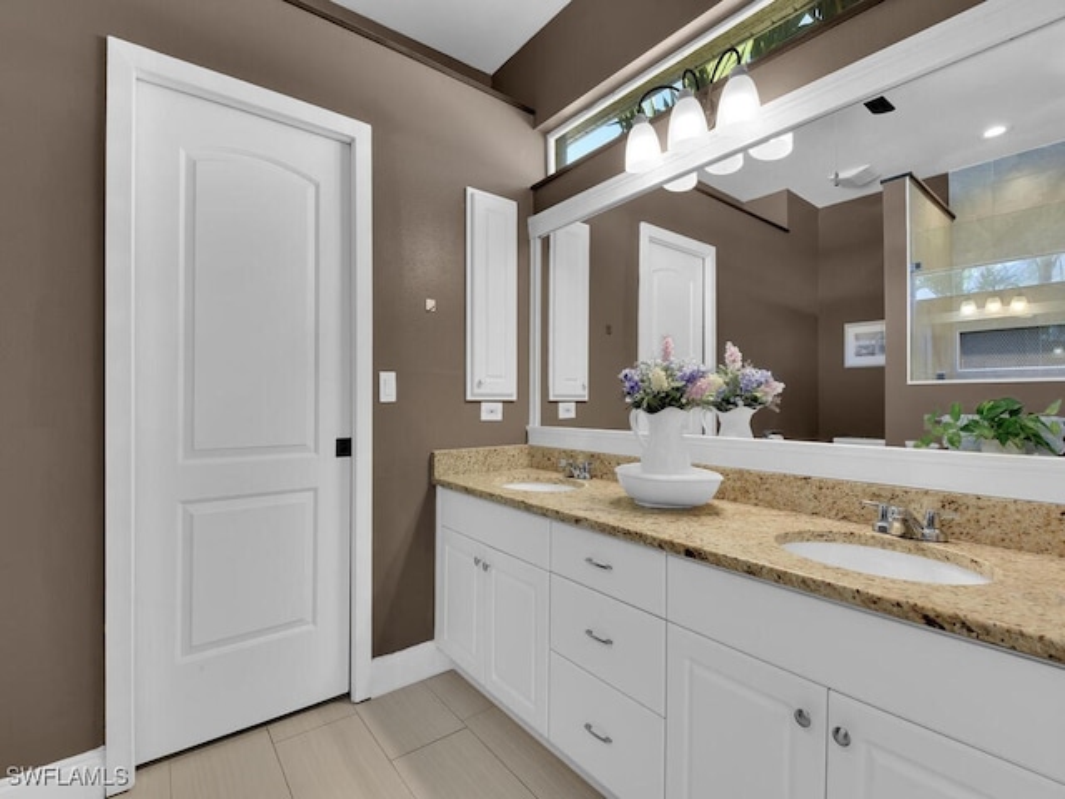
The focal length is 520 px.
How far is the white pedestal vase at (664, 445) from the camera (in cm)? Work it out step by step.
Edges: (667, 408), (666, 475)
Real size ≈ 20.9 cm
Size in the image = √((667 − 666)² + (475 − 408)²) = 67 px
Depth = focal length × real size ÷ size in the image = 520 × 20.9 ÷ 67 = 162.2 cm
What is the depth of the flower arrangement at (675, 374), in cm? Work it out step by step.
Edges: (618, 379), (720, 379)
Real size ≈ 31.7 cm
Size in the image = 720 − 618 = 102 px
Depth = focal length × real size ÷ size in the image = 520 × 31.7 ÷ 102 = 161.6 cm
